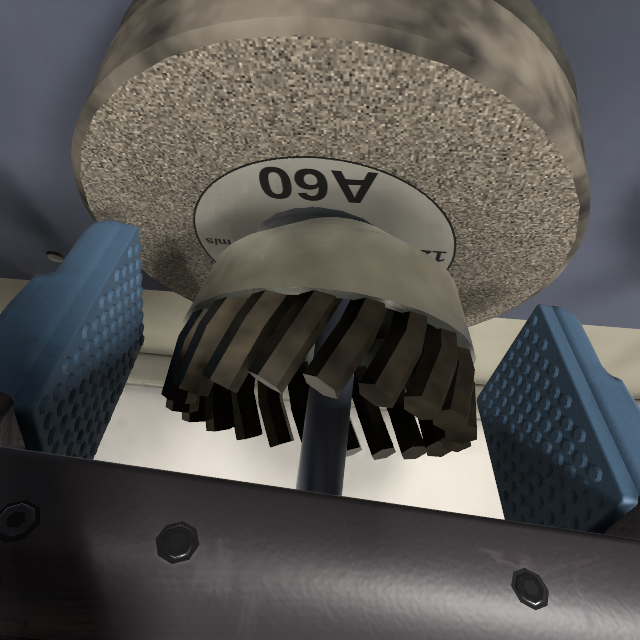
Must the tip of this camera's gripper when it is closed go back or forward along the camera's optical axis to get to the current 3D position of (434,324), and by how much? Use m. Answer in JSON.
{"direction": "back", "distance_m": 0.033}

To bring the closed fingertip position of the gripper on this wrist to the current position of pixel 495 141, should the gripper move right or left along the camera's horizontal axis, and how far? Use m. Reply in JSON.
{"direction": "right", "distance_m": 0.030}

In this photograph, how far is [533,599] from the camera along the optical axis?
6.2cm

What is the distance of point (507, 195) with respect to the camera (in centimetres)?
10.7

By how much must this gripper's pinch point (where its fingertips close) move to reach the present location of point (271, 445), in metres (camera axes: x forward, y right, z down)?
(0.009, -0.016, 0.034)

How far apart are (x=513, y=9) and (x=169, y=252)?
0.10 metres

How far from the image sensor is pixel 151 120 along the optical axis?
100 mm

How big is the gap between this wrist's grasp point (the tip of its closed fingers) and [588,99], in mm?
96

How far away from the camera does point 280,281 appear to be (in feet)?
0.30

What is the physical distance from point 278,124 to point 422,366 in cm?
5.3

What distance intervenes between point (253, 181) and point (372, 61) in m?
0.04

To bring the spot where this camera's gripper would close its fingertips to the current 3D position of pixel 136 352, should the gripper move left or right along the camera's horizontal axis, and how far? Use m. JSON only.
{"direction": "left", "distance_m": 0.050}

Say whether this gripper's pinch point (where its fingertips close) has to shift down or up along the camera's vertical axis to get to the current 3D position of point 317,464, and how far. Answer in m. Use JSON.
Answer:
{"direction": "down", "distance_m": 0.029}

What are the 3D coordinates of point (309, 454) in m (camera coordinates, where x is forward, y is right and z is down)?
(0.107, -0.002, 0.028)

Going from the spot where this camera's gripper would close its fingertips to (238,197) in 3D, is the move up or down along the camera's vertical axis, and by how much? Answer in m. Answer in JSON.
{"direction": "up", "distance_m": 0.029}

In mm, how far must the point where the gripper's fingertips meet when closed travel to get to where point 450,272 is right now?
36

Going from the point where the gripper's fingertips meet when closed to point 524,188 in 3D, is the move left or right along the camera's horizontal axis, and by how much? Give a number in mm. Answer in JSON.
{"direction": "right", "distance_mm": 39}

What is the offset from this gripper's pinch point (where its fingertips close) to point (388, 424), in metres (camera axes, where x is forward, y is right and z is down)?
(0.285, 0.053, 0.085)

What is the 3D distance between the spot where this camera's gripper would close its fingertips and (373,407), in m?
0.03

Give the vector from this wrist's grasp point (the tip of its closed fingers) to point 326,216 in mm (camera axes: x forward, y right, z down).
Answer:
(-11, -1, -25)
